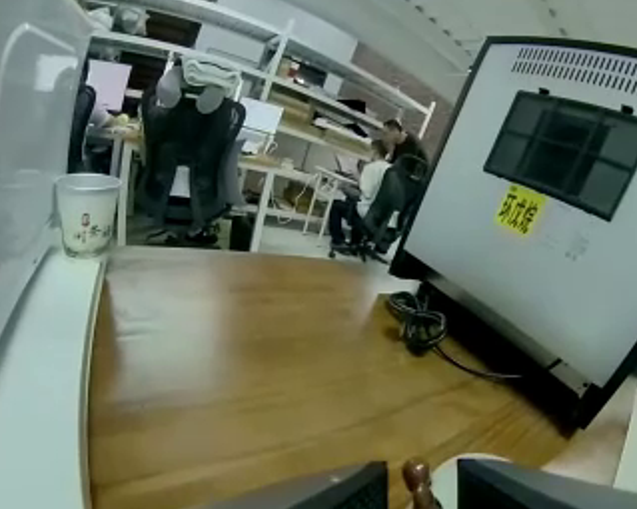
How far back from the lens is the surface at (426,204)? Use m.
0.507
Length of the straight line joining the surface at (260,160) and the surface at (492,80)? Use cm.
188.8
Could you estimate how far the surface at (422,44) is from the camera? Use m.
3.640
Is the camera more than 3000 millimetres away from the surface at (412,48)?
Yep
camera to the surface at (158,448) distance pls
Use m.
0.181
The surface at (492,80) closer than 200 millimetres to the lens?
Nope
